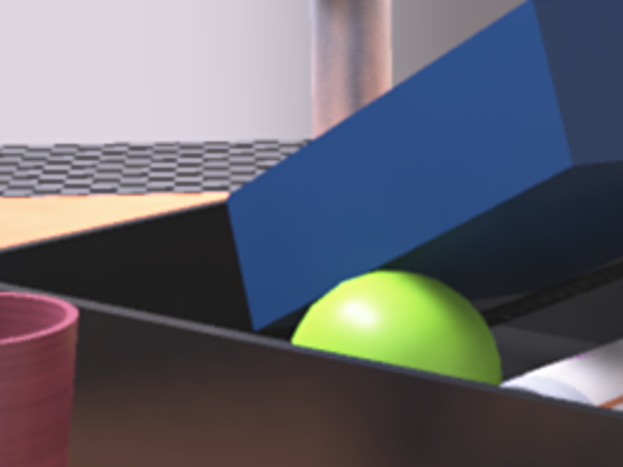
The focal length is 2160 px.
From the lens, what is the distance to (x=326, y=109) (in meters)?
1.17

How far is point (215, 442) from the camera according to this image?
0.75 metres

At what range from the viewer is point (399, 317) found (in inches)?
30.27

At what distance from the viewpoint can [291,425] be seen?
0.73m

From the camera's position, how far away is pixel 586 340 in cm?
100.3

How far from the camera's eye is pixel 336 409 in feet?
2.34

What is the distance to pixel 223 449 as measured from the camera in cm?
75.1

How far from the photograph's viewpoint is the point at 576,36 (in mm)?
697

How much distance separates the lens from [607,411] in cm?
64.4
